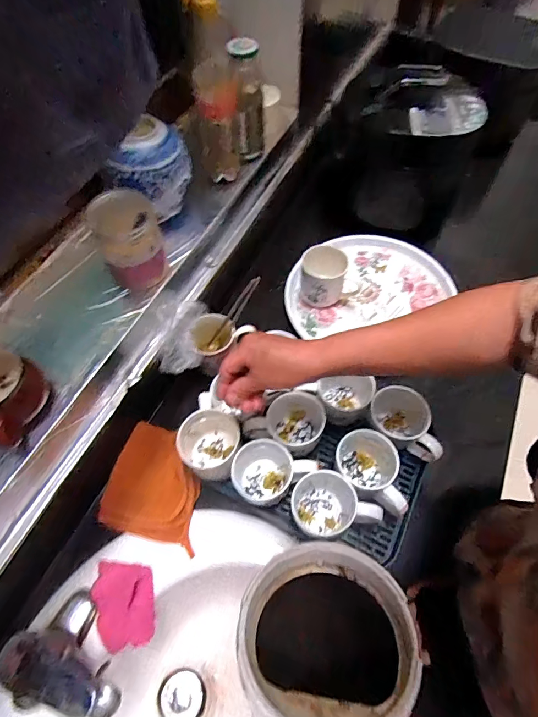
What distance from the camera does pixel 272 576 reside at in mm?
320

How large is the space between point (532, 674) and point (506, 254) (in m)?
1.020

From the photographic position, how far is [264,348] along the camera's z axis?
40.5 cm

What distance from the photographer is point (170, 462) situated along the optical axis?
58.2 centimetres

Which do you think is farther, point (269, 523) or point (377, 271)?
point (377, 271)

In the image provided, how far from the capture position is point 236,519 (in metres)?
0.562

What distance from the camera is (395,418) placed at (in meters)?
0.609

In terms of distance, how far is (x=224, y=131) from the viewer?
0.612 metres

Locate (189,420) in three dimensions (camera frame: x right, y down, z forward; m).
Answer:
(-0.110, 0.086, 0.543)

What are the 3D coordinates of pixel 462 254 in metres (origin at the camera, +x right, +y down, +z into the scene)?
(0.520, -0.279, 1.059)

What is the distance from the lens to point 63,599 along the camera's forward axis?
49.7cm

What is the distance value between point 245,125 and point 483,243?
71.3 cm

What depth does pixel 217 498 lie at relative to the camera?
58.5cm

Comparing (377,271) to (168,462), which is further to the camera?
(377,271)

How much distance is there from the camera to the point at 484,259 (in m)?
1.052

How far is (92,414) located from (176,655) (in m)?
0.373

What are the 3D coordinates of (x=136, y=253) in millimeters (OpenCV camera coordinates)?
(-177, -139, 523)

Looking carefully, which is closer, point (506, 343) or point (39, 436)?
point (506, 343)

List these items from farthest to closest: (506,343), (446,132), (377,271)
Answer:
(377,271) → (446,132) → (506,343)

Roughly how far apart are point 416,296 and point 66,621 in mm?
739

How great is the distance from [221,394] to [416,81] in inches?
25.04

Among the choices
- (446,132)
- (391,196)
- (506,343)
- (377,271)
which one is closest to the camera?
(506,343)

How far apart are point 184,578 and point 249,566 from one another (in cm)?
8.8
